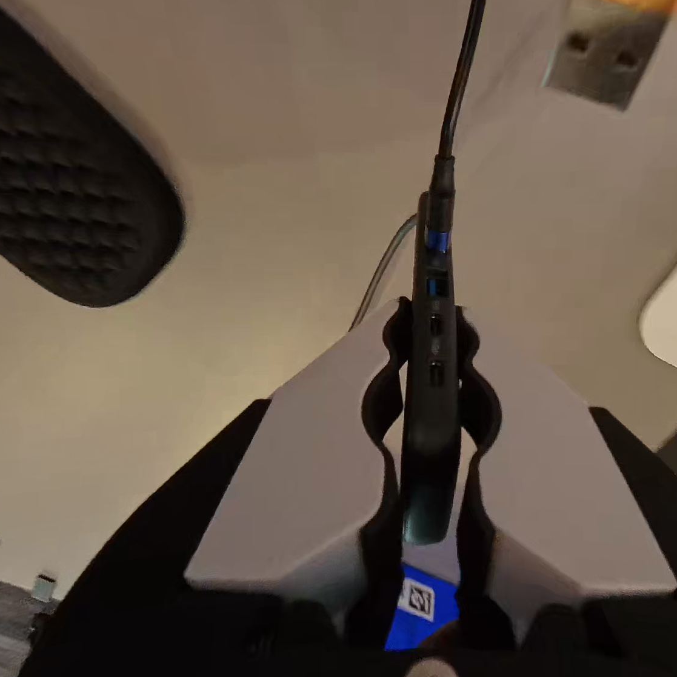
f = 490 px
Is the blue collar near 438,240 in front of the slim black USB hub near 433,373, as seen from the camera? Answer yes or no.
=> no
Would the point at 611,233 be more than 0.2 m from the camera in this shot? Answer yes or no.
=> yes
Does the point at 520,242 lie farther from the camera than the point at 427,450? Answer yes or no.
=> yes
